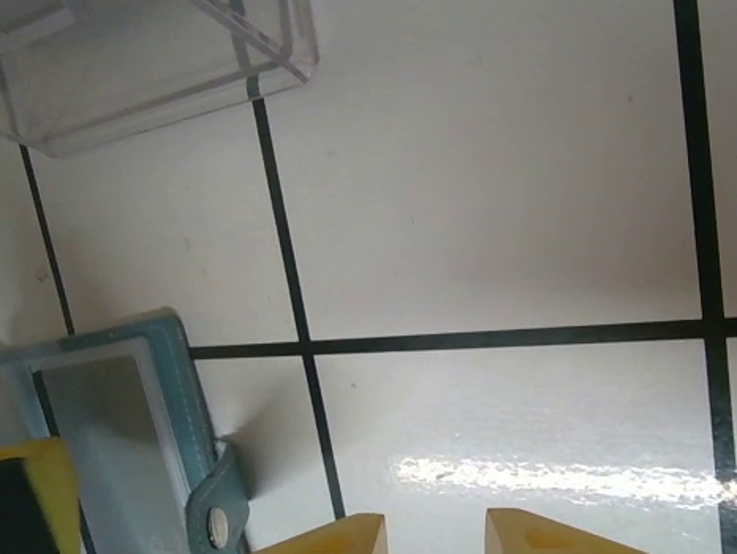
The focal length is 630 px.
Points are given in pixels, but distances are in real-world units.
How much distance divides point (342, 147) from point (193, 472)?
108mm

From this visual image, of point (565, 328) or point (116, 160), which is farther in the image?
point (116, 160)

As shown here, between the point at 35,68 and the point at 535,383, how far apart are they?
175mm

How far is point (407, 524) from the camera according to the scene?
162 mm

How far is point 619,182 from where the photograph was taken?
4.73 inches

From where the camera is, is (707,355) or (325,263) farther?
(325,263)

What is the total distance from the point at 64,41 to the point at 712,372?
0.632 feet

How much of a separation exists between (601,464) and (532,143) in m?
0.071

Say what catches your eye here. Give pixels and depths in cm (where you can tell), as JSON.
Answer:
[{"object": "holder", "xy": [185, 434], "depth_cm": 19.0}, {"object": "clear plastic tray", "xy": [154, 38]}]

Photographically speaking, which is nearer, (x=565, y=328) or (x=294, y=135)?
(x=565, y=328)

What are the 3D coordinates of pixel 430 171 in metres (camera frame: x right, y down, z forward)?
(0.014, -0.023, 0.141)

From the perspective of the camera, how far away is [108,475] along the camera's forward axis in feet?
0.687

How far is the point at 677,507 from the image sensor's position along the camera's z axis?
124mm

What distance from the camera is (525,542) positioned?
0.074 meters

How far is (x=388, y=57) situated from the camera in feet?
0.465

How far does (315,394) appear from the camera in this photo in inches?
6.70

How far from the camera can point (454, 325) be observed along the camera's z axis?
0.145 metres

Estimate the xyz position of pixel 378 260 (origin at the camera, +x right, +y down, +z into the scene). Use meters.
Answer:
(0.003, -0.004, 0.152)
